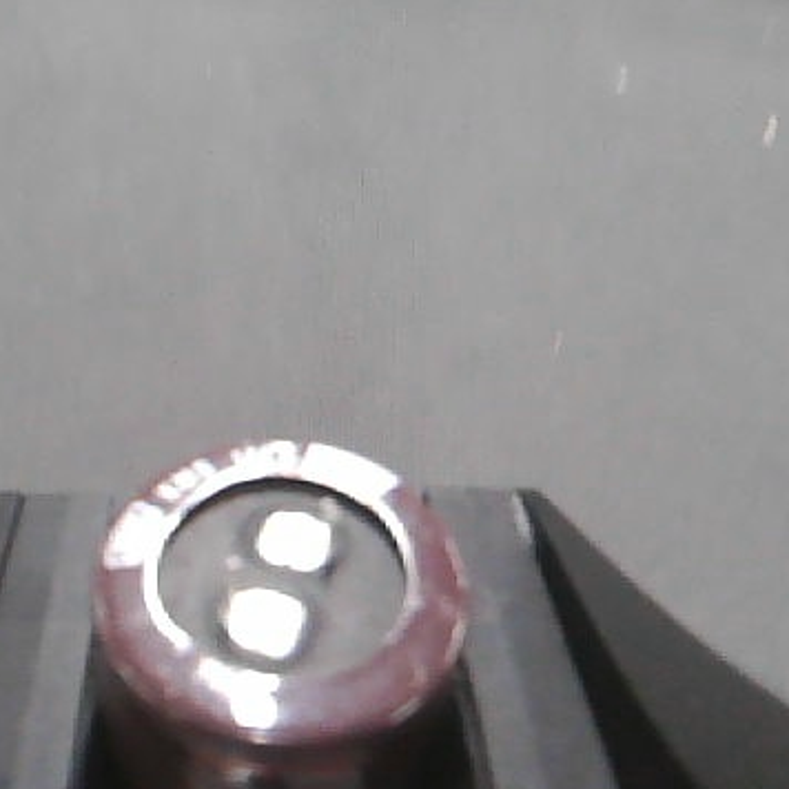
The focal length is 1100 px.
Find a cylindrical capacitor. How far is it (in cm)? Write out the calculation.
Location: (282, 588)
Opposite edges: (100, 641), (462, 641)
Apparent size = 462 - 100 = 362 px
Real size: about 2.7 cm
Depth = focal length * real size / apparent size = 1100 * 2.7 / 362 = 8.2 cm
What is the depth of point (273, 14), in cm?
76.1
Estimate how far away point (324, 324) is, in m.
0.568
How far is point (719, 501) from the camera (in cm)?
51.5
